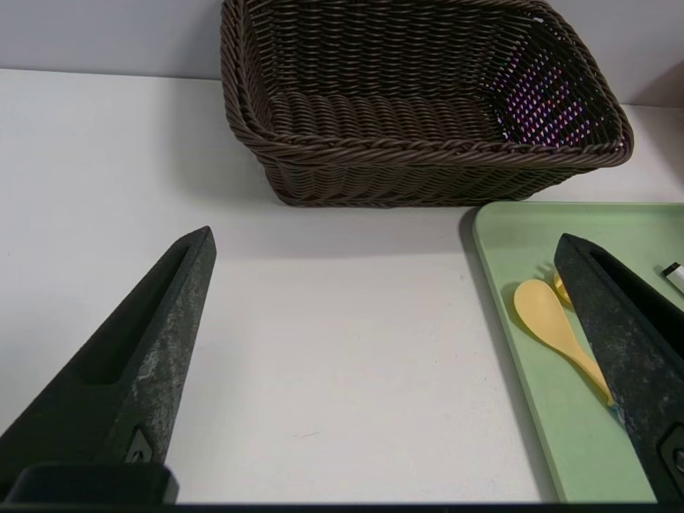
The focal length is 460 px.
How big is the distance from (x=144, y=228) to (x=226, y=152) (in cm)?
10.0

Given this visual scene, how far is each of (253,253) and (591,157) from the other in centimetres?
25.0

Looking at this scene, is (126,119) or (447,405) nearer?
(447,405)

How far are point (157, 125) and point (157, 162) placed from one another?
46 mm

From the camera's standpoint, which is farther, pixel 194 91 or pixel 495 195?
pixel 194 91

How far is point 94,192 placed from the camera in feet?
1.162

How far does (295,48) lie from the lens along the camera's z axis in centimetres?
41.0

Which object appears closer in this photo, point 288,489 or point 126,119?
point 288,489

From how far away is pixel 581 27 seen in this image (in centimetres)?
45.0

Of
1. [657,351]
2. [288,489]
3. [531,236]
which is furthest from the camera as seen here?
[531,236]

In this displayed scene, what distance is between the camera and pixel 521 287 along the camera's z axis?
0.345 metres

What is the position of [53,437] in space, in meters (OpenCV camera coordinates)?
(-0.041, 0.026, 0.065)

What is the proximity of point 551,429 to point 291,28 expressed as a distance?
0.373 meters

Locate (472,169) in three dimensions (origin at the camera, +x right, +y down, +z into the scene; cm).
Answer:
(9.1, -6.1, 31.9)

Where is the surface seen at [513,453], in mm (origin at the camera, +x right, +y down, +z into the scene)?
(109, 126, 289)

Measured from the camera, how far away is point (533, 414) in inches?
11.67

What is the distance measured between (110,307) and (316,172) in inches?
6.48

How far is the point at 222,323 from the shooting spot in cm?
31.1

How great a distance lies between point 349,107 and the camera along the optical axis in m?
0.437

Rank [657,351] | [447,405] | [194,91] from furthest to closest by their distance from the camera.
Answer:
[194,91]
[447,405]
[657,351]

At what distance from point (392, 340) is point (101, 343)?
25.7 cm

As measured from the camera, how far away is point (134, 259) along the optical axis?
1.076ft

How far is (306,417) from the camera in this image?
0.932 feet
